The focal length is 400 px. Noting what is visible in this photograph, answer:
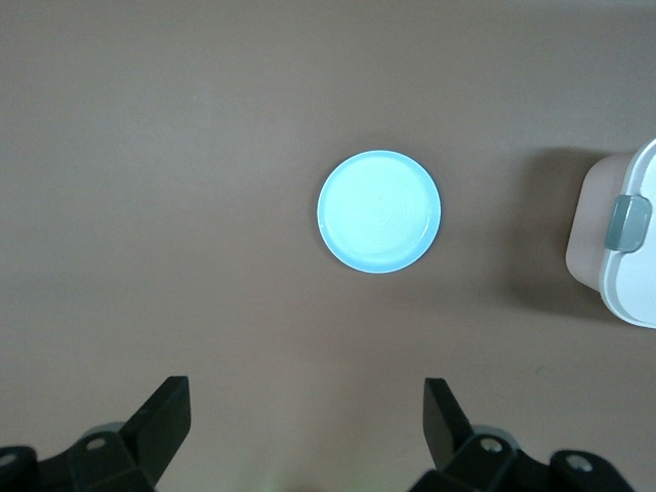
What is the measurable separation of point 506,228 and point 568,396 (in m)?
0.307

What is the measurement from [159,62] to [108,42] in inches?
3.23

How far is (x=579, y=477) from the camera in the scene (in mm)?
92

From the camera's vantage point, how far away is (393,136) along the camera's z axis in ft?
1.969

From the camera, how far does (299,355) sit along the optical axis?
0.664m

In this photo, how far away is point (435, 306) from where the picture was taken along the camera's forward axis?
641mm

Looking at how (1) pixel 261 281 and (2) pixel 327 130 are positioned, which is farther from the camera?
(1) pixel 261 281

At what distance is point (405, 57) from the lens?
58.1cm

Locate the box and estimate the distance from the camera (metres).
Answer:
(619, 241), 0.456 metres

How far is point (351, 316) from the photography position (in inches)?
25.58

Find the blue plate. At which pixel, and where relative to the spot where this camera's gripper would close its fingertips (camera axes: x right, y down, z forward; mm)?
(378, 212), offset (84, -121, 452)

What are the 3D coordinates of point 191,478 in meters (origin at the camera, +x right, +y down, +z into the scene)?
(-0.253, 0.412, 0.712)

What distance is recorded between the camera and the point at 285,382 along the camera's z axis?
674mm

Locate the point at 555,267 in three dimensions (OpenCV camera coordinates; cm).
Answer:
(35.3, 2.6, 62.3)

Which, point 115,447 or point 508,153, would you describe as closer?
point 115,447

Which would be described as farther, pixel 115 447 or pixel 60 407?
pixel 60 407

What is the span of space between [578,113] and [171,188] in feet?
2.064

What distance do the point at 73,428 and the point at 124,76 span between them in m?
0.612

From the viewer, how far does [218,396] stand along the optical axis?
683 millimetres
